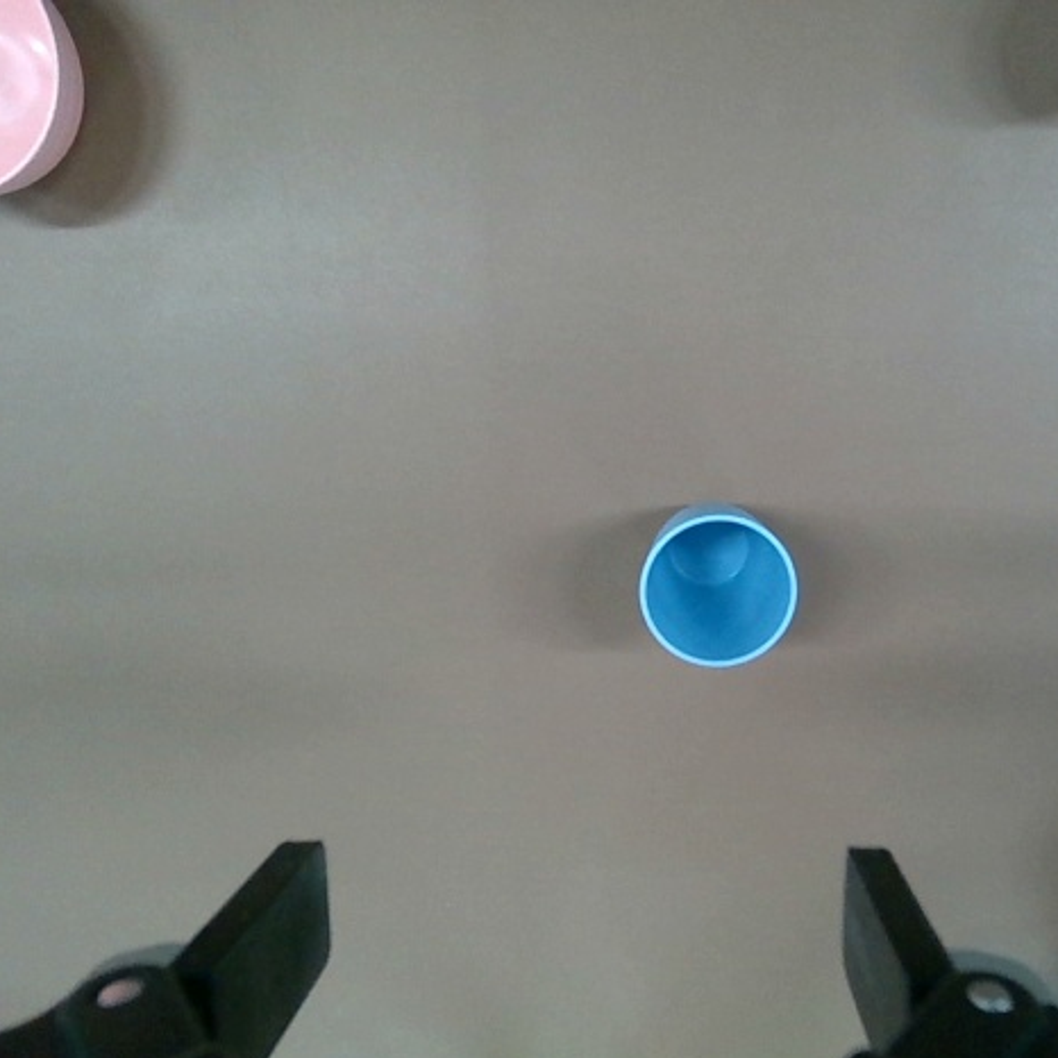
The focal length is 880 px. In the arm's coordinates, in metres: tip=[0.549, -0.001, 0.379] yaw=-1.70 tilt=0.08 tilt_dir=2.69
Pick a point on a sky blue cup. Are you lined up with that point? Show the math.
Sky blue cup: pixel (720, 580)
Spot straight below the gripper: (644, 528)
Error right in the image ≈ 0.047 m
Error up in the image ≈ -0.032 m
Image right, in the arm's axes = (cos(yaw), sin(yaw)) = (cos(-1.70), sin(-1.70)) = (-0.129, -0.992)
Image up, in the arm's axes = (-sin(yaw), cos(yaw)) = (0.992, -0.129)
Move = error right × image right + error up × image up = 0.047 × (-0.129, -0.992) + (-0.032) × (0.992, -0.129) = (-0.038, -0.042) m
Goal = tip + move = (0.549, -0.001) + (-0.038, -0.042) = (0.511, -0.043) m
Length of the move = √((-0.038)² + (-0.042)²) = 0.057 m
Lined up (within 0.02 m)? 0.057 ≥ 0.02, so no
